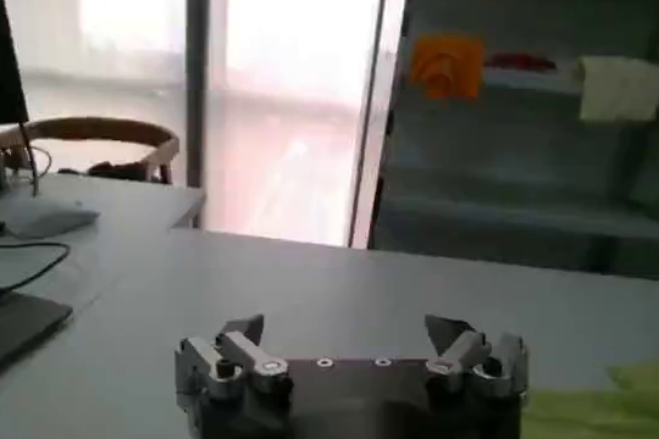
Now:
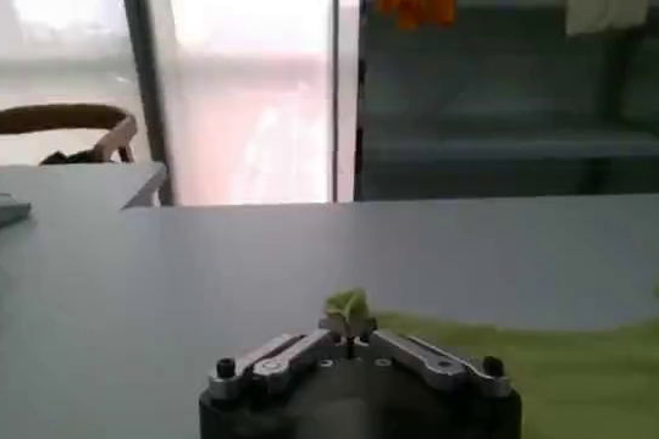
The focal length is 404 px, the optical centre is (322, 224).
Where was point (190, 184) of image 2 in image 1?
[218, 208]
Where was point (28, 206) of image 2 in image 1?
[95, 215]
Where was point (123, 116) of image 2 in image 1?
[170, 137]
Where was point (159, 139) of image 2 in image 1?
[195, 161]
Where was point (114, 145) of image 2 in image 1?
[158, 162]
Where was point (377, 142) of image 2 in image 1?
[396, 193]
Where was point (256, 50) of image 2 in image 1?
[296, 94]
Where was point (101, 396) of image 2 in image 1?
[158, 375]
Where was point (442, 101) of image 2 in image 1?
[461, 163]
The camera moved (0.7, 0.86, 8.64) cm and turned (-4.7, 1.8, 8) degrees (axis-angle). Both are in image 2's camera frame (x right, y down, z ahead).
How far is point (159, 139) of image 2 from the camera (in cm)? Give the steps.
In image 1: (195, 161)
Lens distortion: small
With the camera's turn undone = (195, 161) rotated by (4.7, -1.8, -8) degrees = (169, 146)
Shift in x = 169 - 159 = 10 px
Pixels from centre = 169 - 322 = -153 px
Depth = (focal length * move right - pixels from centre * move ahead) / shift = (404 * 0.7 - (-153) * 8.64) / 10 = (282.8 - (-1321.92)) / 10 = 1604.72 / 10 = 160.5 cm
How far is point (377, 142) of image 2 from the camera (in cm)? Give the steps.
In image 1: (396, 193)
Lens distortion: small
With the camera's turn undone = (396, 193) rotated by (4.7, -1.8, -8) degrees = (376, 151)
Shift in y = 151 - 142 = 9 px, too small to triangulate
Depth ~ 106.4 cm
